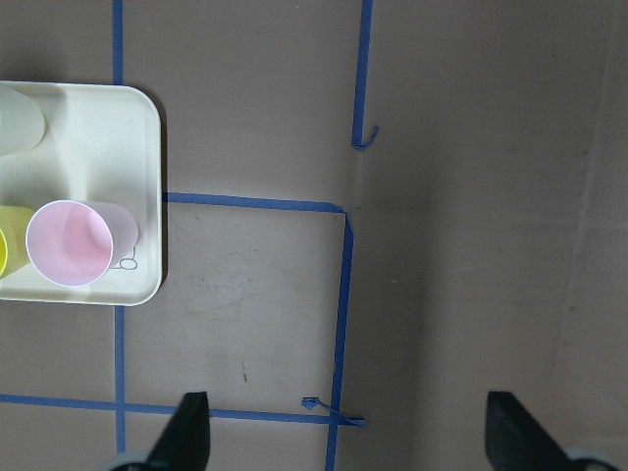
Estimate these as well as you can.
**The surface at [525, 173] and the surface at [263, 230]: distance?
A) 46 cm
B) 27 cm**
B) 27 cm

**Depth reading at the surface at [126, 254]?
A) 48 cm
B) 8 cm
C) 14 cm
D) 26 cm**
A) 48 cm

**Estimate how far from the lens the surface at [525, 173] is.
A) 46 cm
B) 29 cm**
A) 46 cm

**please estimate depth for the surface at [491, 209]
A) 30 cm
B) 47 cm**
B) 47 cm

